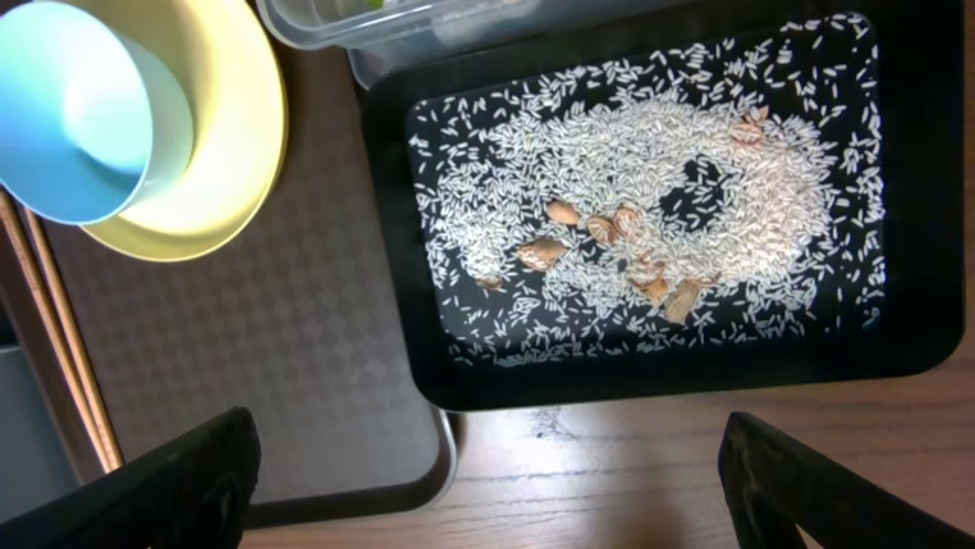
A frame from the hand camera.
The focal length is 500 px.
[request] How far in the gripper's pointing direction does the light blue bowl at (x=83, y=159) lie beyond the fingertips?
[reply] 250 mm
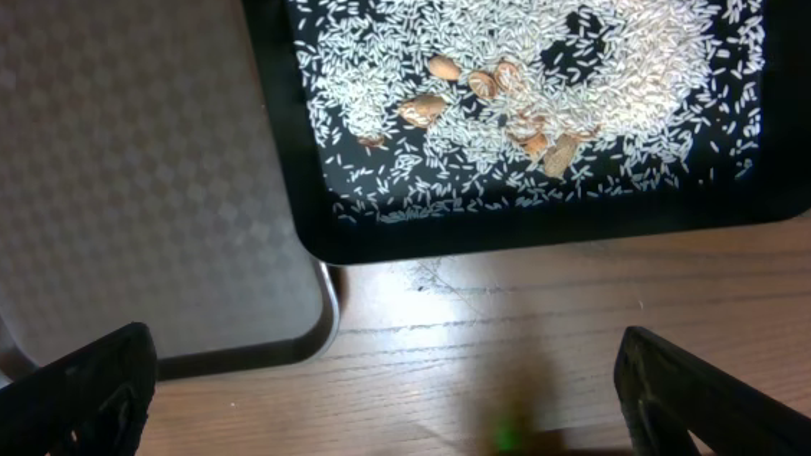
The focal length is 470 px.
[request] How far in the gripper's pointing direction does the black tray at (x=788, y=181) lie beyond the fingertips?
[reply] 157 mm
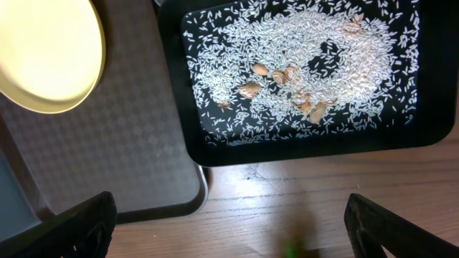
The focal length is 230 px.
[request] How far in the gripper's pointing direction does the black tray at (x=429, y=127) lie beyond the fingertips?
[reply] 157 mm
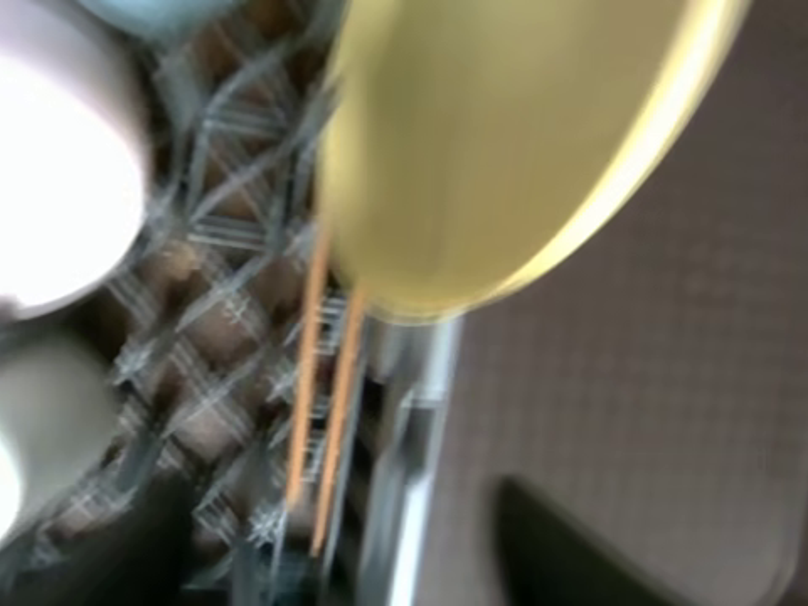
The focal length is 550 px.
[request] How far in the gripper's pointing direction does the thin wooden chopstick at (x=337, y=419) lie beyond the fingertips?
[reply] 155 mm
